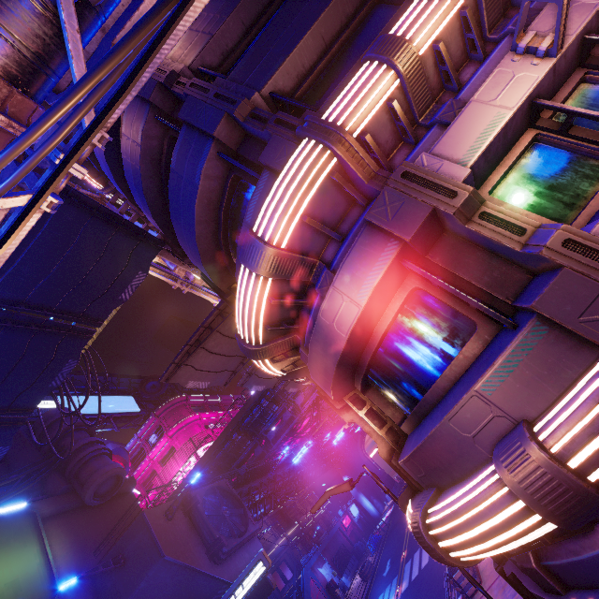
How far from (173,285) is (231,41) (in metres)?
17.9

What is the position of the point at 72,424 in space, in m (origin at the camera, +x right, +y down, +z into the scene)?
(-8.05, 4.43, 10.62)

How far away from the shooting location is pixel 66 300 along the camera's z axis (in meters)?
10.0

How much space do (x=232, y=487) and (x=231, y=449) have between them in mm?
8018

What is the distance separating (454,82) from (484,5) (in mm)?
1174

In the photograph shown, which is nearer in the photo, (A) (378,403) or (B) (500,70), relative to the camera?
(B) (500,70)

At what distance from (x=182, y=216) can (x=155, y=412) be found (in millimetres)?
54117

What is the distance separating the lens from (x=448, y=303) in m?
4.21

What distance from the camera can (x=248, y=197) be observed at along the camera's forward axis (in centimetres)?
677

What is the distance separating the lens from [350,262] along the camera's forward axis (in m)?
4.49

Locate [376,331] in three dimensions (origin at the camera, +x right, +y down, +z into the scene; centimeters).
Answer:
(128, 54, 496)

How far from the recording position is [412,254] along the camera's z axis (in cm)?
430

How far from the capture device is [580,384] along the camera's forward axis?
2912 millimetres

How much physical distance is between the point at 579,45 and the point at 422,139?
7.59ft

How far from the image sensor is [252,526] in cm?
2069

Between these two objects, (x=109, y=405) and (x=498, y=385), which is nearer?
(x=498, y=385)

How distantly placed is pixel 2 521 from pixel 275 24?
85.7 ft

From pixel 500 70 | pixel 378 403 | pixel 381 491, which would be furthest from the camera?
pixel 381 491

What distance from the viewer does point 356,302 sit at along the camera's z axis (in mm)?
4508

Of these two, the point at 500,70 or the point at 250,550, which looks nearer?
the point at 500,70

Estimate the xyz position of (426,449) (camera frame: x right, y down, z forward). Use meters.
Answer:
(1.85, 2.19, 4.37)

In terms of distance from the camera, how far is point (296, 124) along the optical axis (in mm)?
5141

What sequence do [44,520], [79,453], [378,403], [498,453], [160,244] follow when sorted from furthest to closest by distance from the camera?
[79,453]
[44,520]
[160,244]
[378,403]
[498,453]
